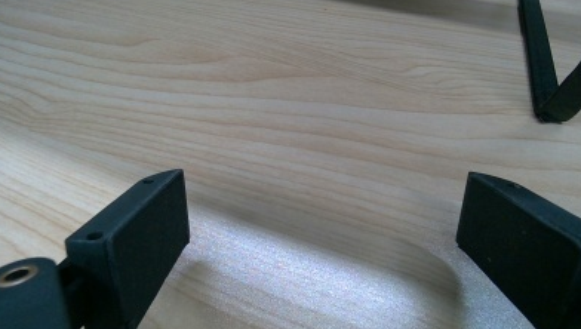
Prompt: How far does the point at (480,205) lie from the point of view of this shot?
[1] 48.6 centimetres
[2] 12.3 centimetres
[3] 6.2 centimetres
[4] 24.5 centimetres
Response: [3]

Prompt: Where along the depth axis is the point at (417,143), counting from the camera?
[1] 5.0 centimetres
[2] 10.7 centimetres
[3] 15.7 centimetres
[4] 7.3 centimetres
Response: [2]

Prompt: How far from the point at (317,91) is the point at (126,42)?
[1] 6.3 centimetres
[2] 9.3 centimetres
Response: [2]

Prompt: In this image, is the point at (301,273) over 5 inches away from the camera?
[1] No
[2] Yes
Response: [1]

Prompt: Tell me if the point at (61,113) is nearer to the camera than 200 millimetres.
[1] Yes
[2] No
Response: [1]

